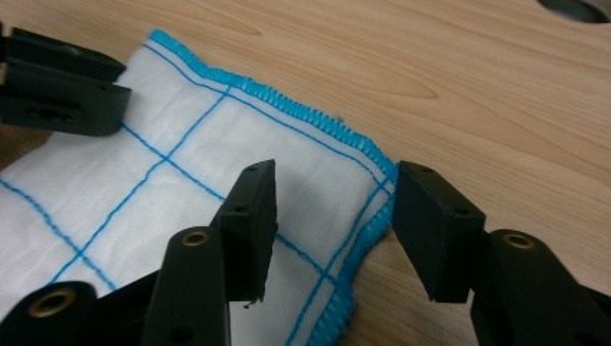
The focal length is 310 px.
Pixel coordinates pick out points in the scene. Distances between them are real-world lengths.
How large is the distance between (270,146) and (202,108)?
0.126 ft

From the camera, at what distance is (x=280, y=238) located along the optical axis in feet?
0.345

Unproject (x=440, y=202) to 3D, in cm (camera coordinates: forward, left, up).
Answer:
(7.1, -3.1, -0.7)

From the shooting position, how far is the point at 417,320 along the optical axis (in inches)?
3.97

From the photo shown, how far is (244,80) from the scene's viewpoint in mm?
144

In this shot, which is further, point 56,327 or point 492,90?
point 492,90

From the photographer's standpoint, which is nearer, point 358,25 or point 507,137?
point 507,137

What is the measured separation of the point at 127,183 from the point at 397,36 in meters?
0.148

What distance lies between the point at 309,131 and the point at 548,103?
106mm

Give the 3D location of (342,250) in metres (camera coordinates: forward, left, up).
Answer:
(0.111, -0.013, -0.027)

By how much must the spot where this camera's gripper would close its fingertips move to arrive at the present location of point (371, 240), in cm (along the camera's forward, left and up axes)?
(0.1, -1.5, -1.8)

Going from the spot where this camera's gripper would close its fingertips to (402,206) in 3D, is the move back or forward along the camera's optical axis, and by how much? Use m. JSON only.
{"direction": "back", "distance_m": 0.024}

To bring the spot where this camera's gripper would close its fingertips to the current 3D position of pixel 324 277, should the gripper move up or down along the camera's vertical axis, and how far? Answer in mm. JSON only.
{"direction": "down", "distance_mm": 29}

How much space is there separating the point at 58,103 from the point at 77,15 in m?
0.112

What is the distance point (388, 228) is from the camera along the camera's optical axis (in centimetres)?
11.6

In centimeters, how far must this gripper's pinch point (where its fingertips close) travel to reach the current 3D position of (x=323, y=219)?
1.1

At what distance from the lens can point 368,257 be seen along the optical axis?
11.1cm

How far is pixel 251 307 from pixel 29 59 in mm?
134

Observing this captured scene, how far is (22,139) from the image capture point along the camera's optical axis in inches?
5.87

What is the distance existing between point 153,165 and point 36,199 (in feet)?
0.169

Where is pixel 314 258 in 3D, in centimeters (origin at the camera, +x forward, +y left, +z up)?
(11.0, -0.3, -3.0)

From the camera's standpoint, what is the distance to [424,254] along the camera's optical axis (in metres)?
0.077

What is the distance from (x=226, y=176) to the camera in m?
0.121

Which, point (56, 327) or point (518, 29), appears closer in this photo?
point (56, 327)

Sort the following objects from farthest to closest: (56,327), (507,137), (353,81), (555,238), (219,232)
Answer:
(353,81) > (507,137) > (555,238) > (219,232) > (56,327)

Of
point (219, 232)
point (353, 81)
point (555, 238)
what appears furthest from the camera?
point (353, 81)

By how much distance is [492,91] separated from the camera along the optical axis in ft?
0.463
